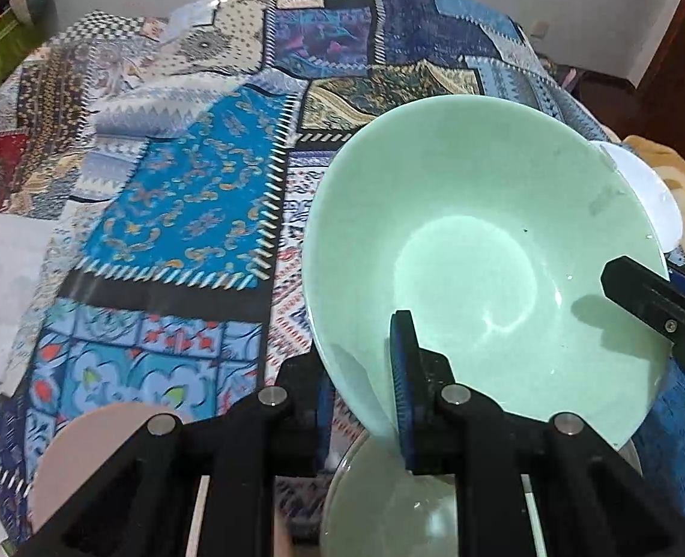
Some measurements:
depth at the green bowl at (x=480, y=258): 15 cm
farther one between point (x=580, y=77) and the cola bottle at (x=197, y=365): not in frame
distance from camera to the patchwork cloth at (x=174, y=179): 32 cm
